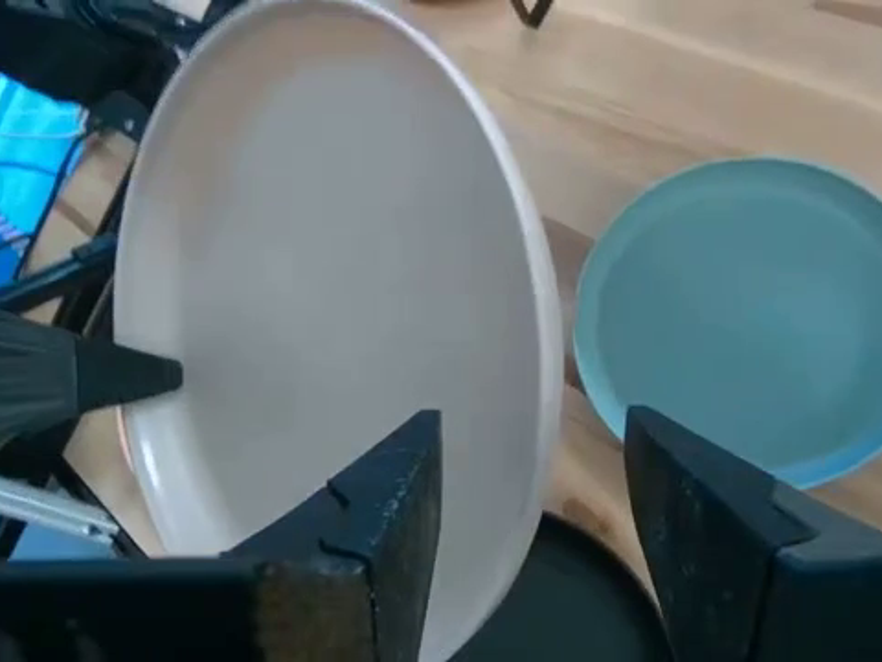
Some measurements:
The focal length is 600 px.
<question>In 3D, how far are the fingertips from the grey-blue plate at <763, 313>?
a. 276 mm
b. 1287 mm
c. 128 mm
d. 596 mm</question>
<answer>a.</answer>
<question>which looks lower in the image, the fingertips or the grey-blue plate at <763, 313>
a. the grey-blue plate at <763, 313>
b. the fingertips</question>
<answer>b.</answer>
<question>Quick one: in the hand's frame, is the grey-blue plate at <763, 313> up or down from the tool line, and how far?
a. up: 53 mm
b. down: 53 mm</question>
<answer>b.</answer>
